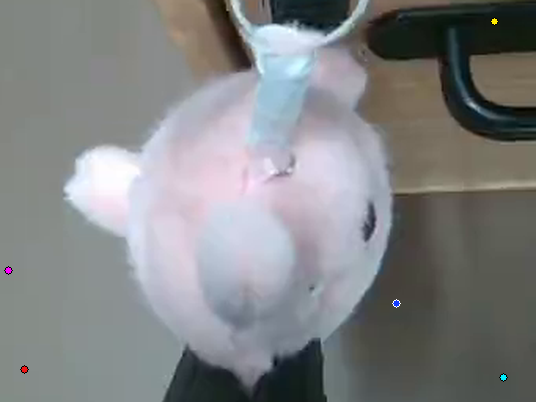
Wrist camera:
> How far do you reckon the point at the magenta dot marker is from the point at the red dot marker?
7.0 cm.
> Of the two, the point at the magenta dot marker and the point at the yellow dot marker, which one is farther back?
The point at the magenta dot marker.
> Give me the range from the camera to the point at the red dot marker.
42.8 cm.
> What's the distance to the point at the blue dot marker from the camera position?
40.5 cm.
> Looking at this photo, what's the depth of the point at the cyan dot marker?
38.8 cm.
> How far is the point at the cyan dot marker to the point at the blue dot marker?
8.2 cm.
